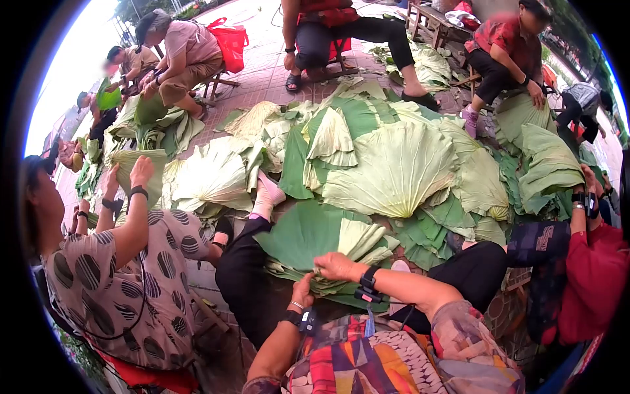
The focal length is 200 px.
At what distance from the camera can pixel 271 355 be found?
0.280 metres

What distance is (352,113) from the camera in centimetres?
86.2

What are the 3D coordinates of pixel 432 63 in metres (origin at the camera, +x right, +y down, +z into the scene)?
(0.777, -0.993, 1.126)

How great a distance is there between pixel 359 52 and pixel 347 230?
1.359 metres

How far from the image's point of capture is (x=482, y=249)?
31.1 cm

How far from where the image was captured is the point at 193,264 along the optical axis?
73.3 cm

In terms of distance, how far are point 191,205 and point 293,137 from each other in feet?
1.879

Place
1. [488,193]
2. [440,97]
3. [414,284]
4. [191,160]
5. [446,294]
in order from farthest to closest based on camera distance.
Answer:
[440,97], [191,160], [488,193], [414,284], [446,294]

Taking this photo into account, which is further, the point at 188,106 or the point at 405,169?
the point at 188,106

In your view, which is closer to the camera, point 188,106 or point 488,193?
point 488,193

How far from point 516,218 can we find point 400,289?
733 millimetres

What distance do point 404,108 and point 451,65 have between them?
1142 mm

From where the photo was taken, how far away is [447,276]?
0.358 metres

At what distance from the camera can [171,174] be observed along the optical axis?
0.931 metres

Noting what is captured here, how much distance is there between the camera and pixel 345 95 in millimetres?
934

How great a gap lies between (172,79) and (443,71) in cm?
175.8

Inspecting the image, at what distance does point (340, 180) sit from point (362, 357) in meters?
0.628

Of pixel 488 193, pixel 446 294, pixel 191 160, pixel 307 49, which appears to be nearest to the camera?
pixel 446 294

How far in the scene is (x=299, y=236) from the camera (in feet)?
2.163

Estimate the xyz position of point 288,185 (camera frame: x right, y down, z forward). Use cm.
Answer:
(-16.2, -4.0, 78.2)

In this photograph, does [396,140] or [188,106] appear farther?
[188,106]

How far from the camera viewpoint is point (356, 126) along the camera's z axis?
2.669 feet

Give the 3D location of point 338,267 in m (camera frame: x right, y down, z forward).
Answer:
(0.021, 0.170, 0.458)
